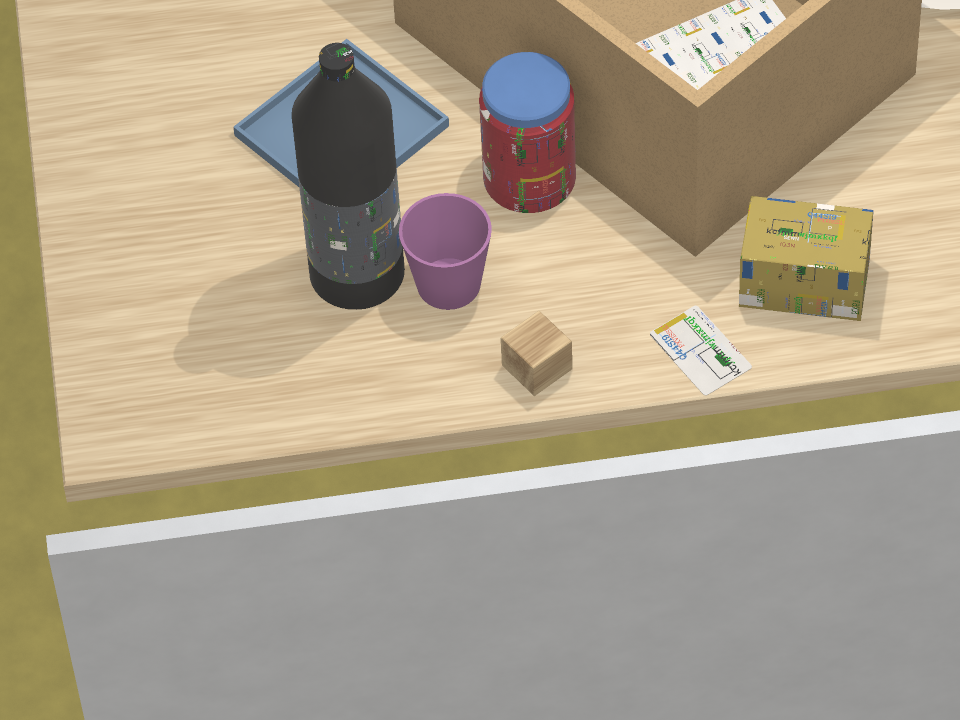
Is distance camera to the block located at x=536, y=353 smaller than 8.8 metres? Yes
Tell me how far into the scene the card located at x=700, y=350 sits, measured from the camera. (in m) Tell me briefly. Measured from the camera, the card located at x=700, y=350 is 3.70 metres away.
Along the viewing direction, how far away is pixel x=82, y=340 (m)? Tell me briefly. In camera coordinates, pixel x=82, y=340 has a depth of 3.73 metres.
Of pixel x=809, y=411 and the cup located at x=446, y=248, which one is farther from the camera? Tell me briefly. Comparing the cup located at x=446, y=248 with pixel x=809, y=411, the object at greater depth is pixel x=809, y=411.
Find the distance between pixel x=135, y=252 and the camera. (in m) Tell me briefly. Pixel x=135, y=252 is at a depth of 3.78 metres.
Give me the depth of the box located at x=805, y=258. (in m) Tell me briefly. The range from the camera to the box located at x=805, y=258 is 3.66 metres.
